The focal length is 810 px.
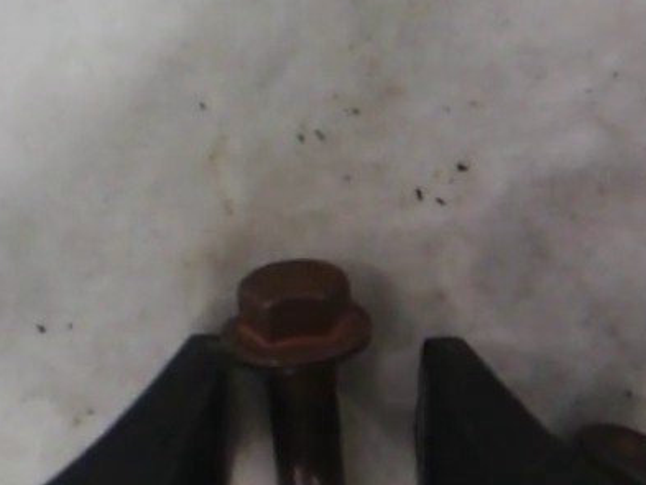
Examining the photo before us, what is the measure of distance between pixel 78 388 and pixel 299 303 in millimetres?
39

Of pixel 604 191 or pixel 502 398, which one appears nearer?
pixel 502 398

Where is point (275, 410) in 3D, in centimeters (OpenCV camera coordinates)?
(-0.7, 2.3, 11.4)

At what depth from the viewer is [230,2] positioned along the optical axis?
0.357ft

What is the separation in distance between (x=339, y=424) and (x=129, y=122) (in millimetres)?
52

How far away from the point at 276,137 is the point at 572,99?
0.139 ft

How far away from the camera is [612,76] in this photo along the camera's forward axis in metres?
0.114

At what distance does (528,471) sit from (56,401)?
0.071 metres

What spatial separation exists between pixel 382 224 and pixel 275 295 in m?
0.020

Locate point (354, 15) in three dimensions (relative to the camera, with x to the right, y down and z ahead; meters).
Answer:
(0.004, -0.031, 0.110)

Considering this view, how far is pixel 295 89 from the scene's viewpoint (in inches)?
4.42

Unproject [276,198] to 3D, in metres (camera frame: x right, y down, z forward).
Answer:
(-0.007, -0.006, 0.116)

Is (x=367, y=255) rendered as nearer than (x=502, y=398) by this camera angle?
No

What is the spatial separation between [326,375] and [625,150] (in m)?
0.053

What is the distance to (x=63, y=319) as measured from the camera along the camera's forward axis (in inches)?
4.69

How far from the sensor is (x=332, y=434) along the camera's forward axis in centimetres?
11.6

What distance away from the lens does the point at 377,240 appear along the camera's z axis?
11.8 cm

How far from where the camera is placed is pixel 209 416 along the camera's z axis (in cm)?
9.6

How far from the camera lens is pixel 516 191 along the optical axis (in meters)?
0.117

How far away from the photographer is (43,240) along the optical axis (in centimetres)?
11.6
